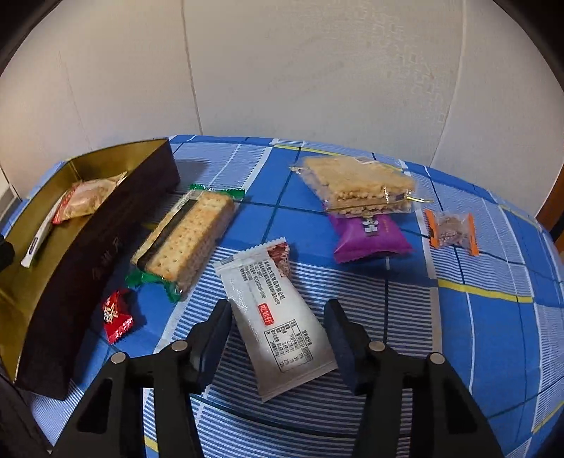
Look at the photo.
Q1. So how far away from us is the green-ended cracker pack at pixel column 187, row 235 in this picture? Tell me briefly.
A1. Roughly 14.5cm.

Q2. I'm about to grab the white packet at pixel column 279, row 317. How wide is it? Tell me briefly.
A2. Approximately 4.0cm.

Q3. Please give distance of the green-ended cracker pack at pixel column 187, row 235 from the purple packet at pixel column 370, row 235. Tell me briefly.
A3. Estimated: 12.4cm.

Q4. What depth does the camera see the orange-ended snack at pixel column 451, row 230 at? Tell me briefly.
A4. Roughly 14.3cm from the viewpoint.

